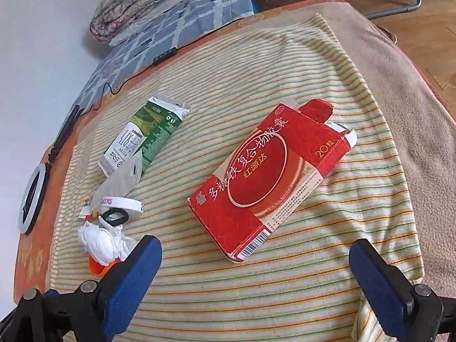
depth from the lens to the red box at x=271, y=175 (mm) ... 196
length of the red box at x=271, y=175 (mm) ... 154
